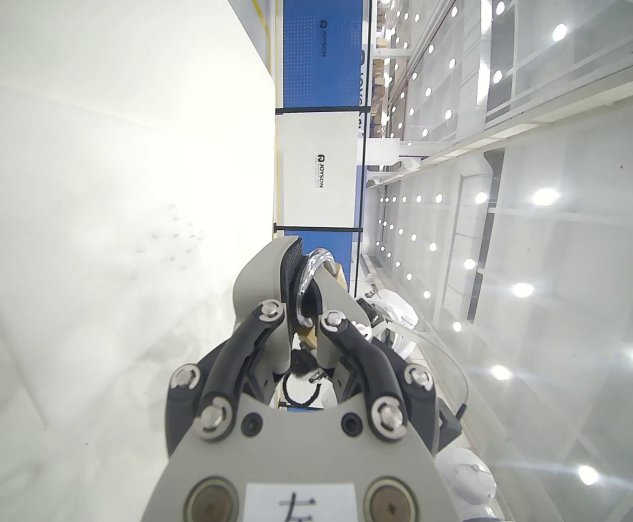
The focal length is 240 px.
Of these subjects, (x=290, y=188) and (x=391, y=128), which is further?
(x=391, y=128)

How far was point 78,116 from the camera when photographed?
13.8cm

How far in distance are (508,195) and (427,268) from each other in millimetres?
3334

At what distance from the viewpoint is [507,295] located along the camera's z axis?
6.00 m

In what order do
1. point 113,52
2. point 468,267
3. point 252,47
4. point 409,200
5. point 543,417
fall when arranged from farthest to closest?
1. point 409,200
2. point 468,267
3. point 543,417
4. point 252,47
5. point 113,52

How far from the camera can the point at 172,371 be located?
0.895ft

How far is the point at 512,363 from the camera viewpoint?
5672 mm

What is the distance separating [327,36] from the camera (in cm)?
259.0

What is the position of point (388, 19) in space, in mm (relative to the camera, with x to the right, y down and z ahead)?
(3151, -9407, 8464)

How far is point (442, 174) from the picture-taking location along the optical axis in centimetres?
829.5

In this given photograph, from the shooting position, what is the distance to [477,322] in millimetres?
6665

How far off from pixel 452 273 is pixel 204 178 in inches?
348.61

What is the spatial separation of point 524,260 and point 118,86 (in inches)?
312.31

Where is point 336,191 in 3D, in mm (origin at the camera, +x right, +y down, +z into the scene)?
(383, -932, 3096)

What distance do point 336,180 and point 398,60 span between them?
9671mm

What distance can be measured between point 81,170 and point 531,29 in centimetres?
912.3

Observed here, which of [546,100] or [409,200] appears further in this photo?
[409,200]

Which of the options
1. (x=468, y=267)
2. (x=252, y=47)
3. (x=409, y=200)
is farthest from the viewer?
(x=409, y=200)

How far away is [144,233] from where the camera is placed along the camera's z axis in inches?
8.15

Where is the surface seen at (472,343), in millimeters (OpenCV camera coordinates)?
(4870, 2397, 6772)

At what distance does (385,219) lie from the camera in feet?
33.17

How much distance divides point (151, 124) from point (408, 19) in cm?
1301.8

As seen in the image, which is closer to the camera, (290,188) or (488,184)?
(290,188)
